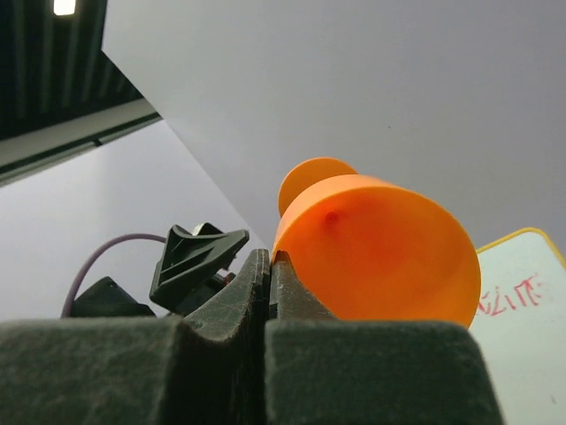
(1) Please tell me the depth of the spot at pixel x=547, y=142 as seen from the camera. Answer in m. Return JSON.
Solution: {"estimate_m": 0.508}
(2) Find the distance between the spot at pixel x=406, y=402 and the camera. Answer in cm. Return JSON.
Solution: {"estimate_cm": 2.9}
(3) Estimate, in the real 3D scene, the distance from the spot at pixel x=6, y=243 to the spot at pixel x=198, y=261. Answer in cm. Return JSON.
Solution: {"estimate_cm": 68.4}
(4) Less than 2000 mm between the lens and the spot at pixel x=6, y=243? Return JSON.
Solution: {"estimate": true}
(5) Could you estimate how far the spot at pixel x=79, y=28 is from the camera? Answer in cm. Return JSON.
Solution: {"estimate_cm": 203.0}
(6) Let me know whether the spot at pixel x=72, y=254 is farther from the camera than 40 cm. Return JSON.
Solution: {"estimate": true}
